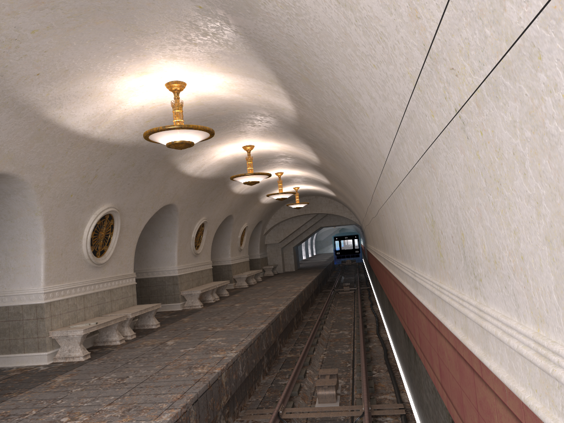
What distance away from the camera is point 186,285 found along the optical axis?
47.4 feet

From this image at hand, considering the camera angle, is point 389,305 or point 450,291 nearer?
point 450,291

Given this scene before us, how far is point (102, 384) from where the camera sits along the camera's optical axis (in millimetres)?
6219

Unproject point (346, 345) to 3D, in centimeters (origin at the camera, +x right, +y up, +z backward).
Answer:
(166, -343, -1251)

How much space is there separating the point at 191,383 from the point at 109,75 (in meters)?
4.02

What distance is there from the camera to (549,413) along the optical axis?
142cm

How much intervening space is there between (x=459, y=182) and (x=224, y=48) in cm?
405

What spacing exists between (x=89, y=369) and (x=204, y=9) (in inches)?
212

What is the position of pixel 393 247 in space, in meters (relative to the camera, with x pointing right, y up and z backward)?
(1.55, -0.50, -6.78)

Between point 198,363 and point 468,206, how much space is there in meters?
5.70

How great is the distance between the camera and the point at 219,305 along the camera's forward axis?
14.0 metres

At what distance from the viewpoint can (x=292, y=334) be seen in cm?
1405

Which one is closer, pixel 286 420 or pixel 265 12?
pixel 265 12

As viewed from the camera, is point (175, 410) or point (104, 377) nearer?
point (175, 410)

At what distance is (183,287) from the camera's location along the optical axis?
14126mm

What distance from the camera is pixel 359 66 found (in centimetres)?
304

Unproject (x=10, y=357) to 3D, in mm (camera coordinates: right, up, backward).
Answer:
(-4397, -2361, -7917)

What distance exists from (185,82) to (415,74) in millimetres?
5453

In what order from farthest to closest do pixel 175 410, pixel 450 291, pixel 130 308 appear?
pixel 130 308, pixel 175 410, pixel 450 291

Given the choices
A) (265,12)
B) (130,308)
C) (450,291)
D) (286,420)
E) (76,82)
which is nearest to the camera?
(450,291)

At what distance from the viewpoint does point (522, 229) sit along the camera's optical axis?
4.75 feet

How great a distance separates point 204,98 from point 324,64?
14.0 ft

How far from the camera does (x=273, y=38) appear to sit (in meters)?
4.40
